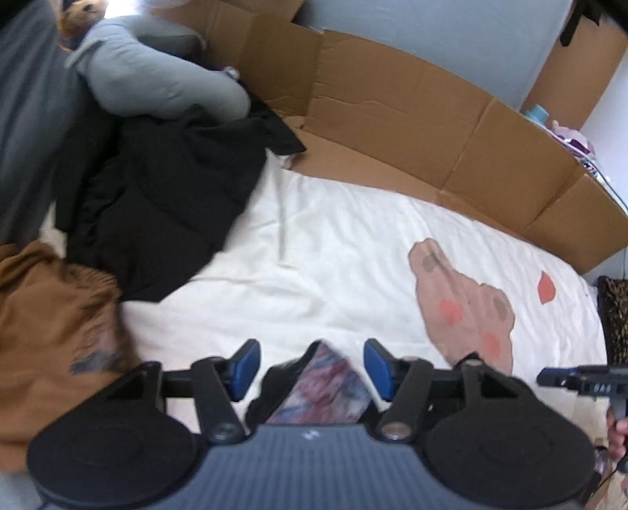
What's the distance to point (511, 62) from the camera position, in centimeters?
33 cm
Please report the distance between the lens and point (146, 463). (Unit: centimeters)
4 cm
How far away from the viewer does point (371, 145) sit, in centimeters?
50 cm
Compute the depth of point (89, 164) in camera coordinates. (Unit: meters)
0.26 m
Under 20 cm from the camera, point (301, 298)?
no
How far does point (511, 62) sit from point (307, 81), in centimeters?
40 cm
